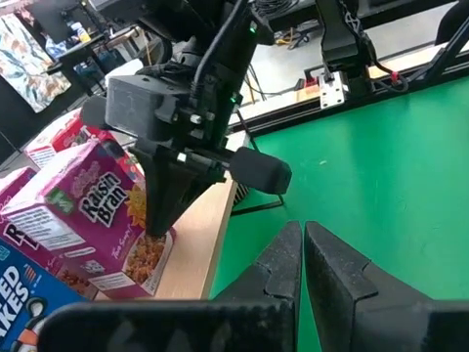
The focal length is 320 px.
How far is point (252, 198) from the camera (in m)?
0.56
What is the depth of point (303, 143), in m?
0.63
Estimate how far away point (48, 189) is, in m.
0.20
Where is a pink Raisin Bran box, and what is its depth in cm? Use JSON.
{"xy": [78, 206], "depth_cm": 22.1}
